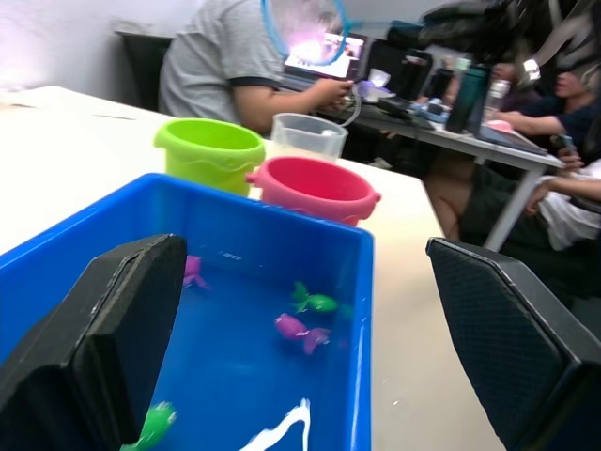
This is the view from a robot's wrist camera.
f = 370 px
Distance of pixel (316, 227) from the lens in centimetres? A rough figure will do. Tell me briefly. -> The camera sees pixel (316, 227) at a depth of 28 cm.
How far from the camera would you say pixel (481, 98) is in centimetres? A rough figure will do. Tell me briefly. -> Measured from the camera, pixel (481, 98) is 108 cm away.
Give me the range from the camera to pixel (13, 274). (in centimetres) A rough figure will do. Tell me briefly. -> The z-distance from the camera to pixel (13, 274) is 18 cm.
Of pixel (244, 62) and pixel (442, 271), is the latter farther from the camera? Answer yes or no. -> no
